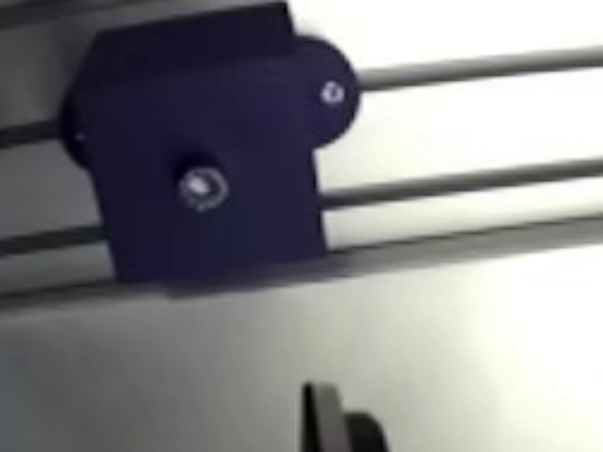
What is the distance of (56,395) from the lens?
0.414m

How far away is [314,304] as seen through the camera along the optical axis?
39.8 cm

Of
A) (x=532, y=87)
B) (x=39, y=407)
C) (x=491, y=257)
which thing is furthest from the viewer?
(x=39, y=407)

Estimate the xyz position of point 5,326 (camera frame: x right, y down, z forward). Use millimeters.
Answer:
(-132, 44, 395)

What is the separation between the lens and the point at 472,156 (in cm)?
38.0

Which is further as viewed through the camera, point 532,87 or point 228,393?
point 228,393

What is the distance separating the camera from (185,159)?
298 mm

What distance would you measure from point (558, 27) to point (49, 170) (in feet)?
0.712

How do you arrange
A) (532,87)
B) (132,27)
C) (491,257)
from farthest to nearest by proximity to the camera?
(491,257) → (532,87) → (132,27)

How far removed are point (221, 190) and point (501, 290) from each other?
15.7 cm

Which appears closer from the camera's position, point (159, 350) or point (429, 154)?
point (429, 154)

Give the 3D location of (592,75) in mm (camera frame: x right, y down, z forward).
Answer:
(121, -64, 365)

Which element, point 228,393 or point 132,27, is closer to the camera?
point 132,27

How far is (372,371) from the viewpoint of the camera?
416 millimetres

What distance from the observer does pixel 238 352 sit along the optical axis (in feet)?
1.340

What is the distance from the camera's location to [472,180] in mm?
391

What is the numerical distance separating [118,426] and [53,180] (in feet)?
0.417

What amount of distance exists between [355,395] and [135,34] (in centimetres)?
19.4

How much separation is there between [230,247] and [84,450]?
0.579ft

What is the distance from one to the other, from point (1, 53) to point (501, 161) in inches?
8.25

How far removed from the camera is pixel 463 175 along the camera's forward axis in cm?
39.0

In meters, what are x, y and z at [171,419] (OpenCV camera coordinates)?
(-0.061, 0.091, 0.424)

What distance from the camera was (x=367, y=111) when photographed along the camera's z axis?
1.206ft
